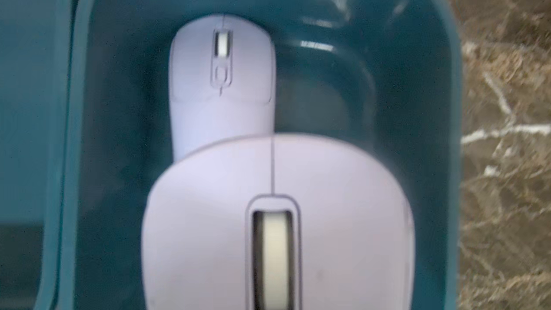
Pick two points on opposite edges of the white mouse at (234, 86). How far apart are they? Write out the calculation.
True size ~ 5.4 cm
Opposite edges: (169, 88), (275, 85)
Apparent size = sqrt((275 - 169)**2 + (88 - 85)**2) = 106 px
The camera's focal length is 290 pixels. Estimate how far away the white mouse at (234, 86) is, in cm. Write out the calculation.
Distance from the camera = focal length * true size / apparent size = 290 * 5.4 / 106 = 14.8 cm
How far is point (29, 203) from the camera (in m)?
0.168
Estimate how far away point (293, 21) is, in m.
0.167
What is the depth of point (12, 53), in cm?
16.8
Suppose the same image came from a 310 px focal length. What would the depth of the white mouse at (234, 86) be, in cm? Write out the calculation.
Distance from the camera = focal length * true size / apparent size = 310 * 5.4 / 106 = 15.8 cm
